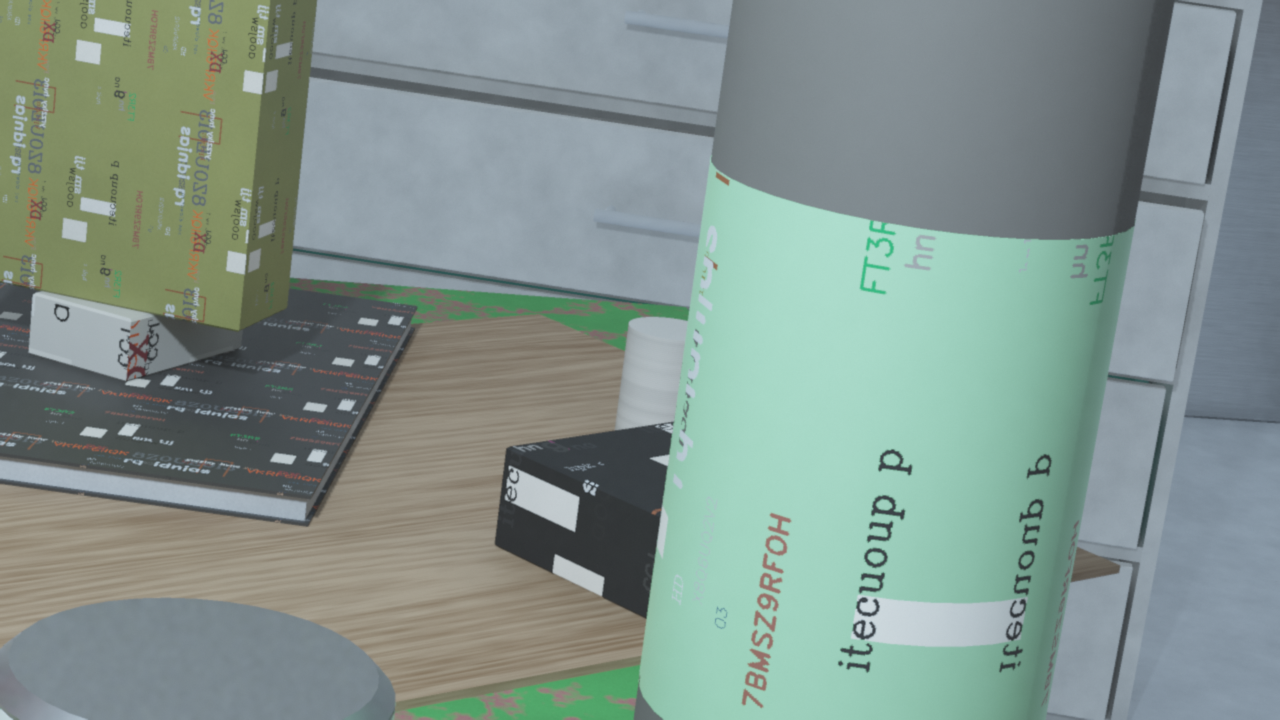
point x=81, y=647 distance from viewpoint: 57 centimetres
point x=489, y=538 ↔ point x=932, y=691 distance: 26 centimetres
depth of point x=1131, y=281: 224 centimetres
measured depth of point x=987, y=469: 53 centimetres
measured depth of point x=41, y=282: 86 centimetres
point x=489, y=538 camera range: 78 centimetres
real distance point x=987, y=469 to point x=81, y=647: 19 centimetres
